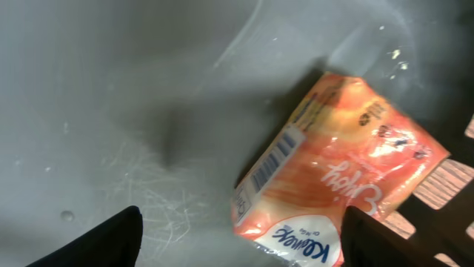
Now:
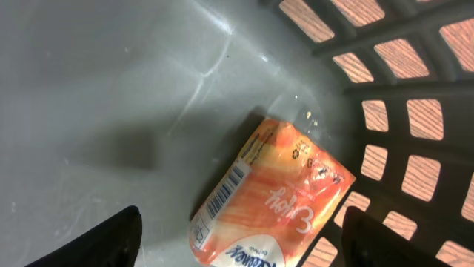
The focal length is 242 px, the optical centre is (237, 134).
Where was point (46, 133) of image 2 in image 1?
[92, 65]
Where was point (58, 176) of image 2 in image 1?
[101, 112]
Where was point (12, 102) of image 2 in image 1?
[63, 29]
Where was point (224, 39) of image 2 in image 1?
out of view
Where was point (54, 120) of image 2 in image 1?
[100, 52]
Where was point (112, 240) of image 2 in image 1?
on the gripper
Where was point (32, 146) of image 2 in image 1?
[80, 78]
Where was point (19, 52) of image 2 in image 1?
out of view
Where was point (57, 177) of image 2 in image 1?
[101, 114]
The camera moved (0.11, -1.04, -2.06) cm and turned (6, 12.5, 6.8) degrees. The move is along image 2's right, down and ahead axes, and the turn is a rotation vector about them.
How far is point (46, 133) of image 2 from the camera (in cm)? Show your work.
Same point in image 1: (92, 65)
Lens distortion: small
Without the rotation = (92, 65) rotated by (-6, -12.5, -6.8) degrees = (5, 105)
Parallax in x = 5 - 46 = -41 px
Pixels from centre = 5 - 237 = -232 px
Depth = (focal length * move right - pixels from centre * move ahead) / parallax = (242 * 0.11 - (-232) * (-2.06)) / (-41) = (26.62 - 477.92) / (-41) = -451.3 / (-41) = 11.0 cm
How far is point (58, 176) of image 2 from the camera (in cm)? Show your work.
Same point in image 1: (101, 112)
Lens distortion: small
Without the rotation = (101, 112) rotated by (-6, -12.5, -6.8) degrees = (20, 158)
Parallax in x = 20 - 58 = -38 px
Pixels from centre = 20 - 237 = -217 px
Depth = (focal length * move right - pixels from centre * move ahead) / parallax = (242 * 0.11 - (-217) * (-2.06)) / (-38) = (26.62 - 447.02) / (-38) = -420.4 / (-38) = 11.1 cm
